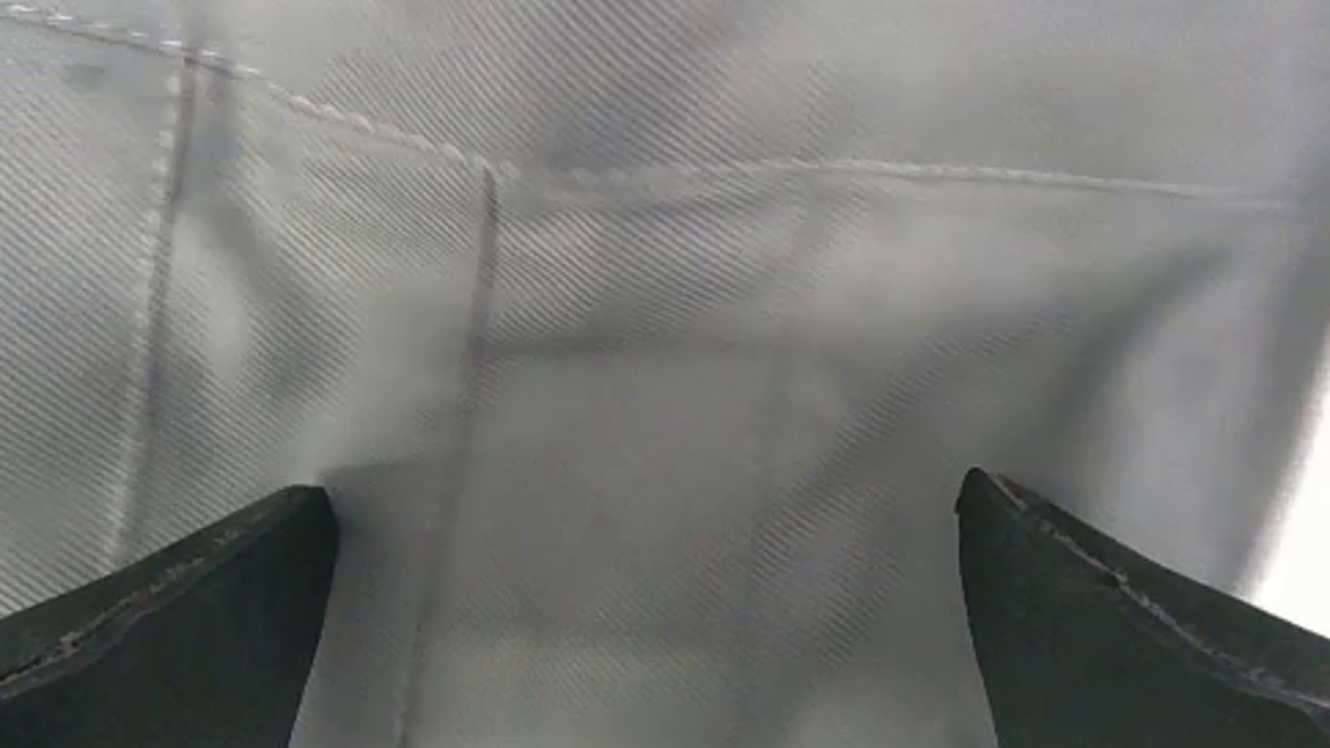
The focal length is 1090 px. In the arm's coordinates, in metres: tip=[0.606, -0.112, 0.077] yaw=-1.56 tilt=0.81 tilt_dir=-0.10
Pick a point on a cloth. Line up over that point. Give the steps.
Cloth: pixel (616, 136)
Where the gripper would land: (639, 491)
Offset right in the image ≈ -0.002 m
Offset up in the image ≈ 0.049 m
Image right, in the arm's axes = (cos(yaw), sin(yaw)) = (cos(-1.56), sin(-1.56)) = (0.011, -1.000)
Image up, in the arm's axes = (-sin(yaw), cos(yaw)) = (1.000, 0.011)
Move = offset right × image right + offset up × image up = -0.002 × (0.011, -1.000) + 0.049 × (1.000, 0.011) = (0.049, 0.003) m
Goal = tip + move = (0.606, -0.112) + (0.049, 0.003) = (0.655, -0.109) m
Distance to move = √(0.049² + 0.003²) = 0.049 m
Lined up already (within 0.02 m)? 0.049 ≥ 0.02, so no
